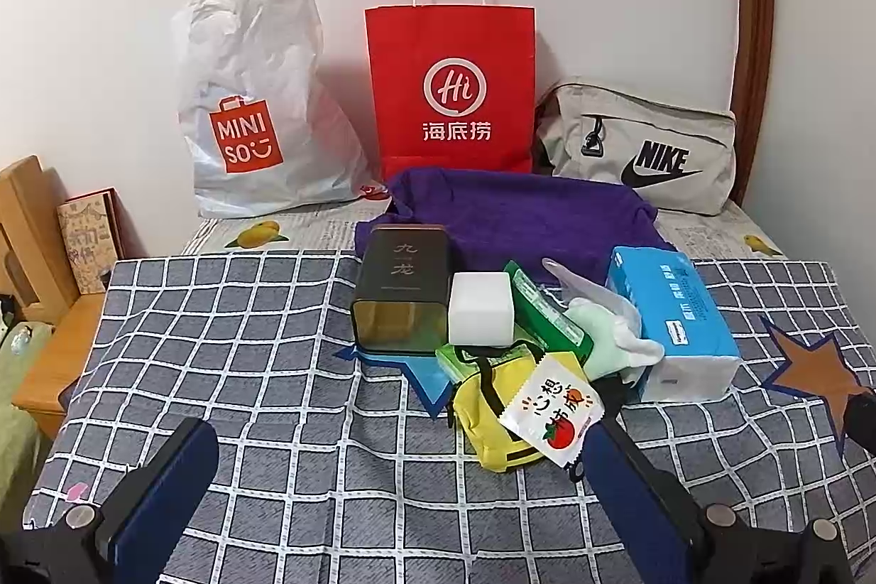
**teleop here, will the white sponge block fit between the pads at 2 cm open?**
No

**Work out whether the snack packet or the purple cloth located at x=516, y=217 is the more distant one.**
The farther one is the purple cloth.

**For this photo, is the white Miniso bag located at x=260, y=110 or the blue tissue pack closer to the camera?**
Closer: the blue tissue pack

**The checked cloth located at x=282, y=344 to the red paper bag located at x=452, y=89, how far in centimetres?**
My estimate is 40.4 cm.

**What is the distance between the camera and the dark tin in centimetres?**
Estimated at 35.5 cm.

